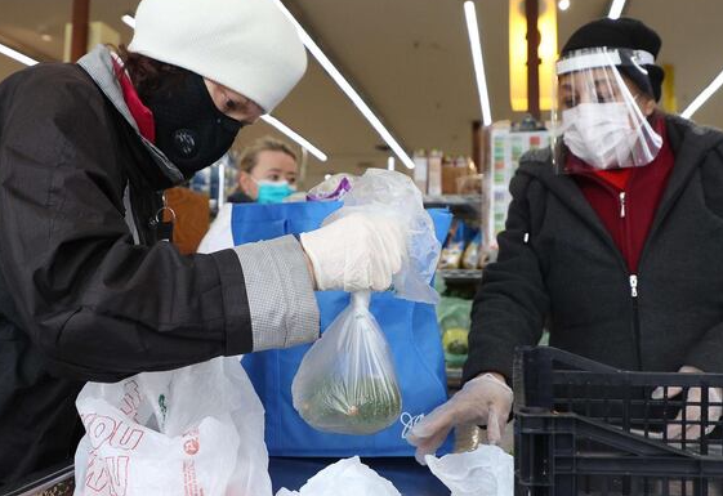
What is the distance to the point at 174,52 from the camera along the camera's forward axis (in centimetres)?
122

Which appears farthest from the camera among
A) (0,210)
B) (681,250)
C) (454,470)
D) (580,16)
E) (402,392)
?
(580,16)

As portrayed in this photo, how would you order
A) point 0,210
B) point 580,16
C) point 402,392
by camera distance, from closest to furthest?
point 0,210
point 402,392
point 580,16

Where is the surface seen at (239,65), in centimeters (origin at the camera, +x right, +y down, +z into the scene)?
(-19, -29, 124)

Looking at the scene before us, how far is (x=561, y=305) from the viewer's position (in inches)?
75.3

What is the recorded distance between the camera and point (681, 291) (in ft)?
5.88

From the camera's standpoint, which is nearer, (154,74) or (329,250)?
(329,250)

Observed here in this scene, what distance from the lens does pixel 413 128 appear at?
1466 centimetres

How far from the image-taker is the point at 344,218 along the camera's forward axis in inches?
42.9

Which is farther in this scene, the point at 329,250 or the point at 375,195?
the point at 375,195

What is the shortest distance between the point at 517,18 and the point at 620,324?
4.93 m

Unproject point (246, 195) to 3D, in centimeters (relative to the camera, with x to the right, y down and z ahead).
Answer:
(-58, -27, 398)

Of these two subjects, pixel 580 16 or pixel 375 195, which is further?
pixel 580 16

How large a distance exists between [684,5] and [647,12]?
0.39 m

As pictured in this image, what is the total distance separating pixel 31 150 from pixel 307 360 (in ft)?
1.79

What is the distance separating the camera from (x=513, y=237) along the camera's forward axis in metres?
1.98

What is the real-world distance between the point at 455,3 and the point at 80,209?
8.31 meters

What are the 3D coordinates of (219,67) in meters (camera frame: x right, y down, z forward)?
(-0.22, -0.28, 1.23)

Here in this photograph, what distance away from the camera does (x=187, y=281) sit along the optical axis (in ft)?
2.97

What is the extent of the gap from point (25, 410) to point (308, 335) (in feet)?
1.52

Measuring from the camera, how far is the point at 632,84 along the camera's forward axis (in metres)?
1.92

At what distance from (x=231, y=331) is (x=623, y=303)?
3.89 feet

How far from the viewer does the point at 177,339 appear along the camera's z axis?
89cm
